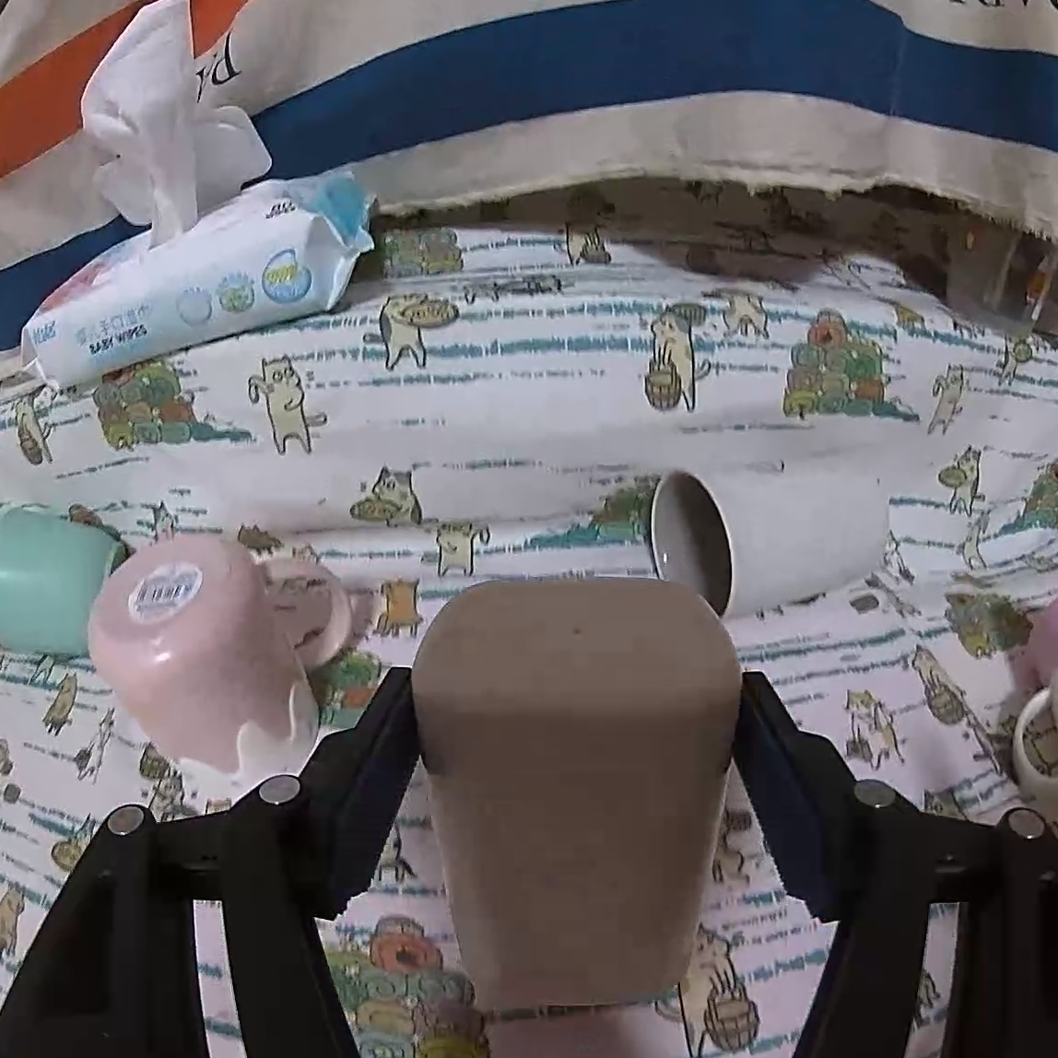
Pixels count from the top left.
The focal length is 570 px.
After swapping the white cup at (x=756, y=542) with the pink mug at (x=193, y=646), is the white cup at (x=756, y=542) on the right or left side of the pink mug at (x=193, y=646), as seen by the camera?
Left.
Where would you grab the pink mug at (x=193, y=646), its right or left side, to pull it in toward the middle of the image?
Right.
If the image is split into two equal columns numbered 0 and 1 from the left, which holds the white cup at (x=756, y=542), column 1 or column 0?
Column 1.
